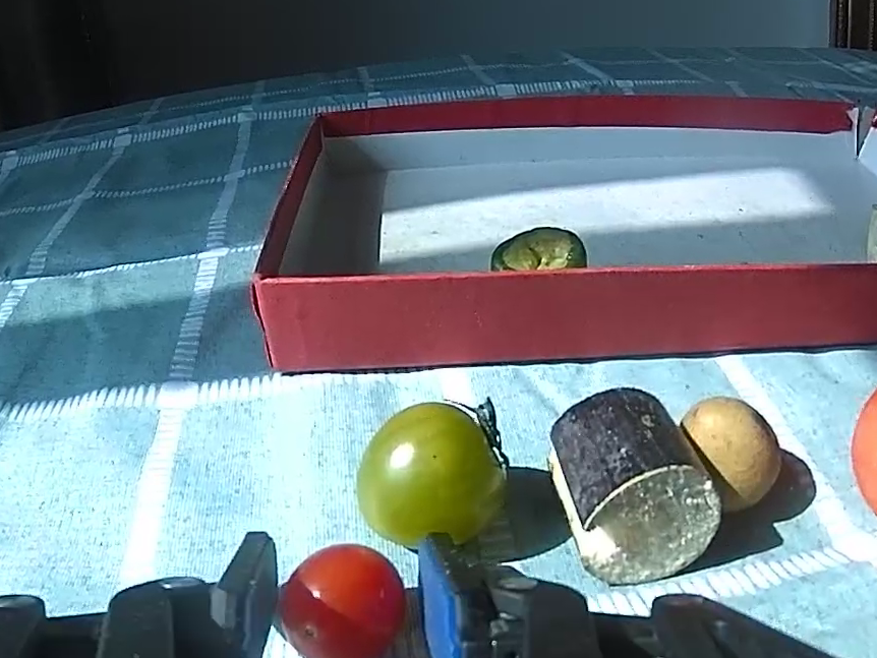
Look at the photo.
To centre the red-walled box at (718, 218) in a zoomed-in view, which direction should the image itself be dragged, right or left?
left
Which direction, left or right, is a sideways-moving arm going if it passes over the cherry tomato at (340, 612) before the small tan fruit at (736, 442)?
right
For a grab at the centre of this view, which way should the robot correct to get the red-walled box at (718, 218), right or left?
right
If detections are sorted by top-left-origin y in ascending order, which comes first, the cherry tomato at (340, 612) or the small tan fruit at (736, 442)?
the small tan fruit
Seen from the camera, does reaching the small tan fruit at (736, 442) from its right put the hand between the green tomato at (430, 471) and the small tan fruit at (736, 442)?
no
